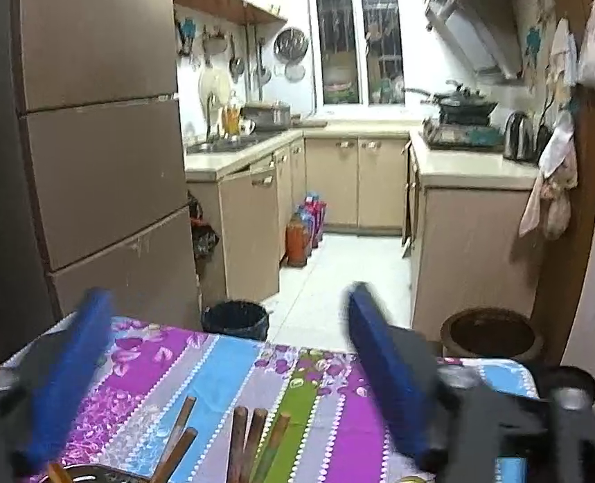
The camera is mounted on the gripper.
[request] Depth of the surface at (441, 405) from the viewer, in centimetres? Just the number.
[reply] 8.2
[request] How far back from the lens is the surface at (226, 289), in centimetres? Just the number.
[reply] 186.4
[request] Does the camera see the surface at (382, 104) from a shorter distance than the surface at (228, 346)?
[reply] no
